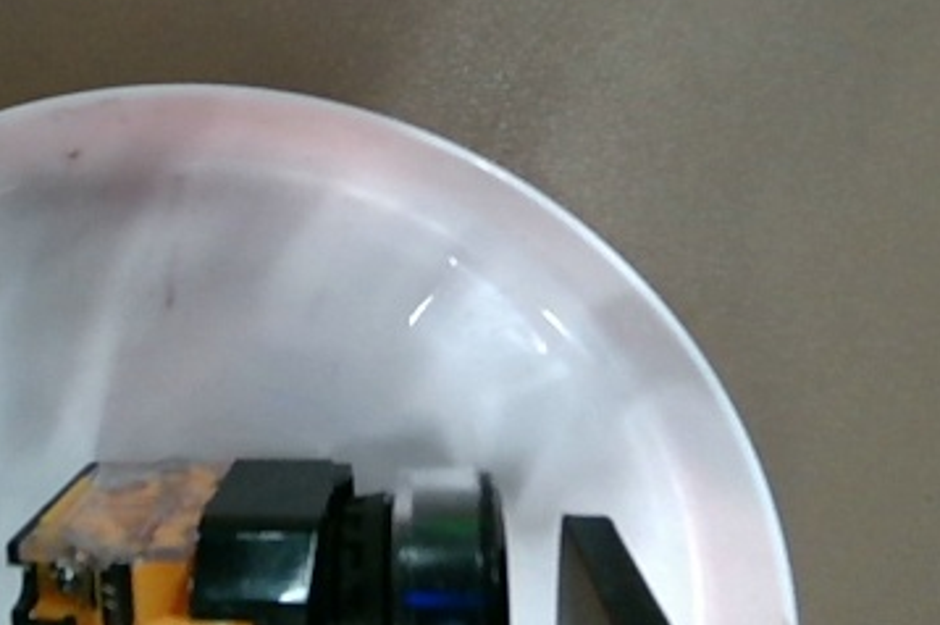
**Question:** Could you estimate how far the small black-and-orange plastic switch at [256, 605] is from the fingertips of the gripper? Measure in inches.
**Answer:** 1.3 in

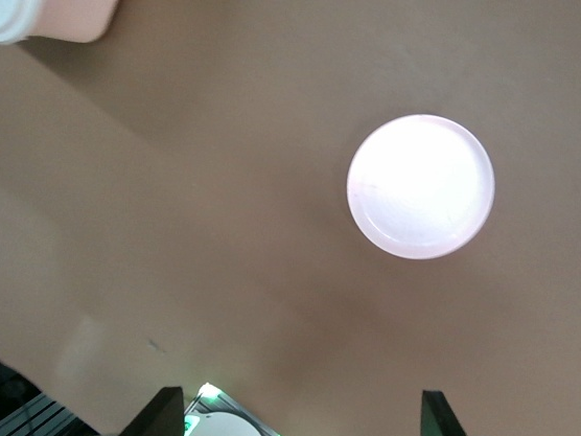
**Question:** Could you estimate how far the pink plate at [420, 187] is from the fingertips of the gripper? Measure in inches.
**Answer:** 16.4 in

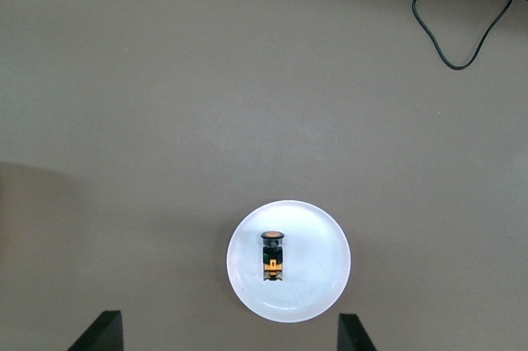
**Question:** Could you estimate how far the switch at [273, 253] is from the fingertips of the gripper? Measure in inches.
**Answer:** 14.5 in

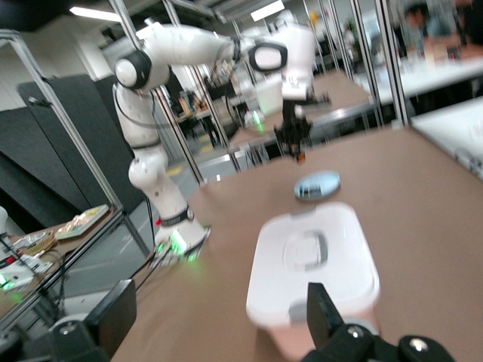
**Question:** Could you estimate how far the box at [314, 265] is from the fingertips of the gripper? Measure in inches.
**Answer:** 17.0 in

